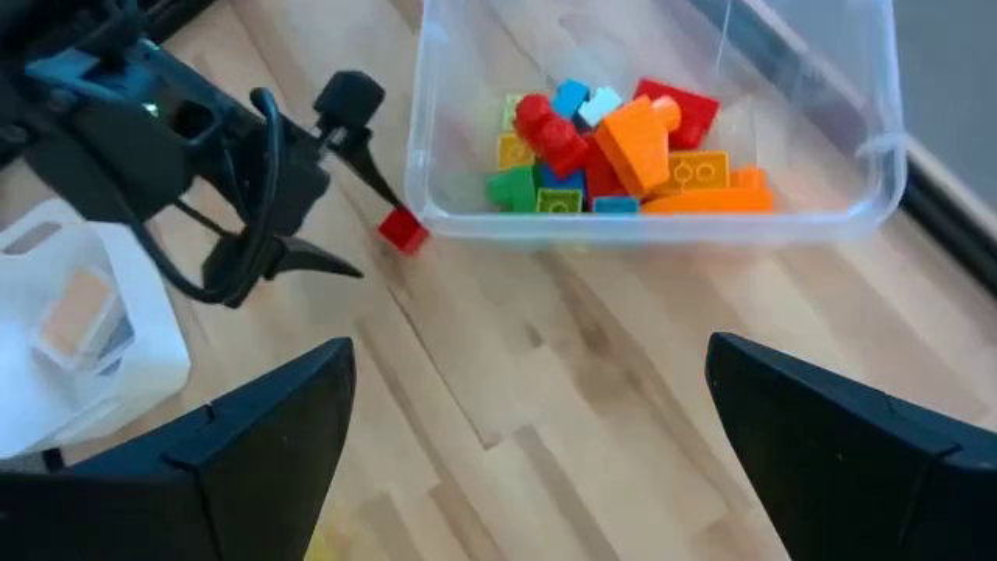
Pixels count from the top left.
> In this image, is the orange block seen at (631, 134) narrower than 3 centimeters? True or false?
False
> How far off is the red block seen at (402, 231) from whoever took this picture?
Approximately 43.0 centimeters.
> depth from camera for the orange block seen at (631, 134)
36.6 centimeters from the camera.
